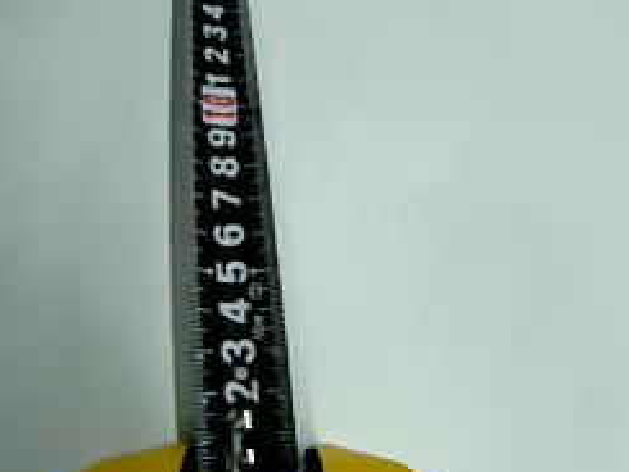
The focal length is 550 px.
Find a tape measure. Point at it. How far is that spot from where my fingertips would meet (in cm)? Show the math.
Where the fingertips would meet: pixel (264, 428), depth: about 12.5 cm
Tape measure: pixel (240, 411), depth: about 11.9 cm
Ahead = object depth - fingertip depth = 11.9 - 12.5 = -0.6 cm
Right of the fingertips: about -0.6 cm
Down from the fingertips: about -0.8 cm
Distance = sqrt(ahead^2 + right^2 + down^2) = sqrt((-0.6)^2 + (-0.6)^2 + (-0.8)^2) = 1.2 cm
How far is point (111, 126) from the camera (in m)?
0.16
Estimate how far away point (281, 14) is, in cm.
18.4
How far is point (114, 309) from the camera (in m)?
0.14
